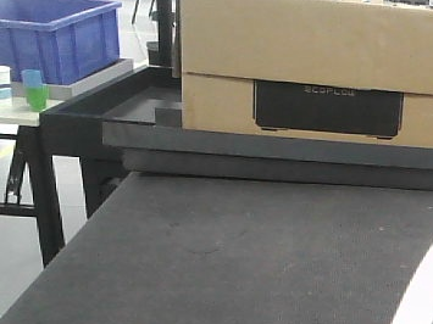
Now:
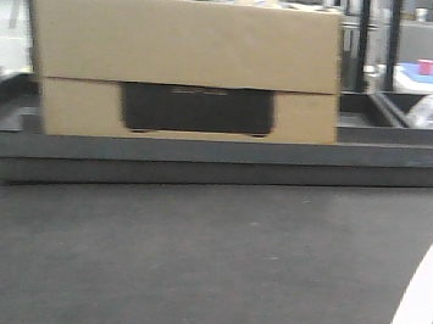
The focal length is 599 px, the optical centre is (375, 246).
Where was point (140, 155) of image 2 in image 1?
[269, 153]
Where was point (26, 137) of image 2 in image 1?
[161, 129]
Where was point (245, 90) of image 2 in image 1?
[374, 91]
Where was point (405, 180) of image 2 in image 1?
out of view
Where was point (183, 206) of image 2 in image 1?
[309, 206]
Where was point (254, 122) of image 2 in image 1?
[381, 124]
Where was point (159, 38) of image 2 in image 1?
[295, 37]
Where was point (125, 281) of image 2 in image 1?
[260, 280]
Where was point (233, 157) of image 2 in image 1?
[358, 158]
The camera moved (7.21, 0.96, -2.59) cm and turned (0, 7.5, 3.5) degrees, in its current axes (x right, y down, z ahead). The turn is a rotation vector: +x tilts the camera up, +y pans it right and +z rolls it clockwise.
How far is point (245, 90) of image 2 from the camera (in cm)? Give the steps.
In image 1: (374, 91)
Lens distortion: small
Without the rotation = (374, 91) rotated by (0, -7.5, -3.5) degrees = (286, 92)
Parallax in x = 286 − 245 = 41 px
Pixels from centre = 286 − 375 = -89 px
Depth = (focal length × move right − pixels from centre × move ahead) / parallax = (599 × 7.21 − (-89) × (-2.59)) / 41 = (4318.79 − 230.51) / 41 = 4088.28 / 41 = 99.7 cm
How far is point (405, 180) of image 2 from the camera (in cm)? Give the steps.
In image 1: out of view, so can't triangulate
Estimated depth ≈ 110.6 cm
